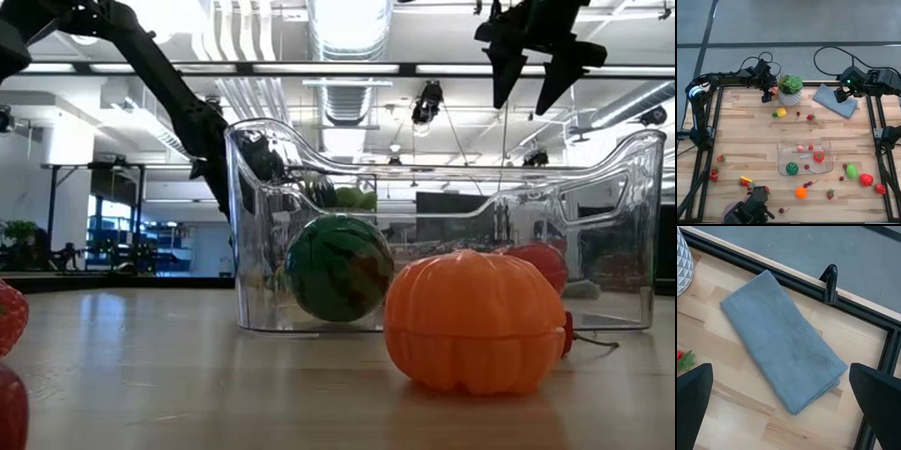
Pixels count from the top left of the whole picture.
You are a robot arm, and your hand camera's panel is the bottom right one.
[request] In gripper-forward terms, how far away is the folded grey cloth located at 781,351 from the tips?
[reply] 24 centimeters
